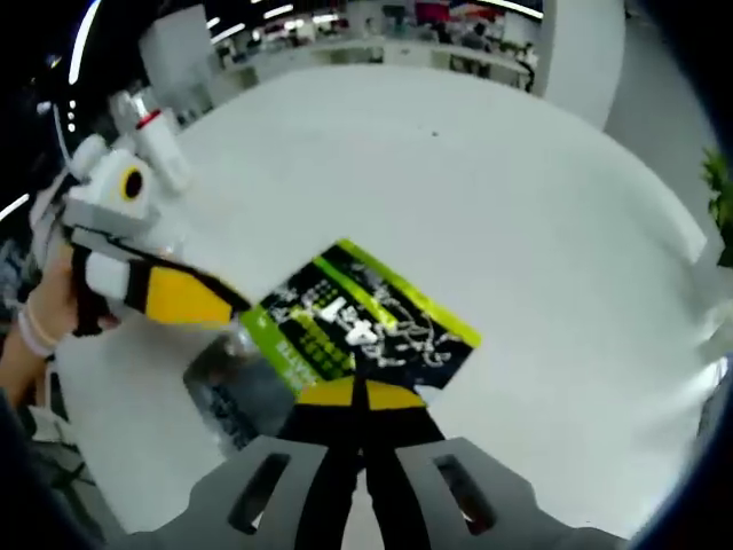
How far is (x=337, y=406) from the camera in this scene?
0.281ft

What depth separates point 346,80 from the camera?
48.8 centimetres

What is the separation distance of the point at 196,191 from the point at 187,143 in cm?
31.2

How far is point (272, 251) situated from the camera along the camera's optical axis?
189 mm

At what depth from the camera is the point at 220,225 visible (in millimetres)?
215

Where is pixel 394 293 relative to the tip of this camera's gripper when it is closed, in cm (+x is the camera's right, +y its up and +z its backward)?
(0.8, 4.3, -2.5)

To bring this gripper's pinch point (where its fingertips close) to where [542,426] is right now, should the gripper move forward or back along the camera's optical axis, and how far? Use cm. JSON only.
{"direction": "back", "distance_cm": 2.9}

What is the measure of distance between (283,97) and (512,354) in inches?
25.48

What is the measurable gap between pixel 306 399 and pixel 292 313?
68 mm

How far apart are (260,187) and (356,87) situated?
0.394 meters

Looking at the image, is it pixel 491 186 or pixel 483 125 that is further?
pixel 483 125

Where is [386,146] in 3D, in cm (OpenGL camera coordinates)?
(2.7, 15.4, -26.2)

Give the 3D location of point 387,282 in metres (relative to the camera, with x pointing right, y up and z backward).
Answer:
(0.016, -0.005, -0.157)

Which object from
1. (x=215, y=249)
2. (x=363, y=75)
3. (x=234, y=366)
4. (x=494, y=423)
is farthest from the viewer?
(x=363, y=75)

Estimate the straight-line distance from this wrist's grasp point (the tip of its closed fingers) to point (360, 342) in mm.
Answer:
23

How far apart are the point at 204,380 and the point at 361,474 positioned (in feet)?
0.392

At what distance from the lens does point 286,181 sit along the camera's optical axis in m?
0.239

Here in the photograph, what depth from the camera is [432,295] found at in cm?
15.6

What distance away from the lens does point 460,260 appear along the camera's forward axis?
170mm

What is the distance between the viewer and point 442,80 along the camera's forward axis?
0.470 meters

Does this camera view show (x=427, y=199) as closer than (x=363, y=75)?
Yes

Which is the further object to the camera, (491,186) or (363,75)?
(363,75)

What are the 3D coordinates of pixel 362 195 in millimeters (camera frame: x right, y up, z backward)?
(-1, 72, -215)

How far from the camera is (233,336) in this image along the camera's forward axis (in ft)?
0.488

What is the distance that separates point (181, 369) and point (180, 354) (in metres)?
0.012

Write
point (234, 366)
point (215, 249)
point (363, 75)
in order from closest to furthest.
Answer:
point (234, 366) → point (215, 249) → point (363, 75)

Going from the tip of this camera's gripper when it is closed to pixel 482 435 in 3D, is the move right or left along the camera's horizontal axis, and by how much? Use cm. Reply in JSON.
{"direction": "right", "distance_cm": 5.7}
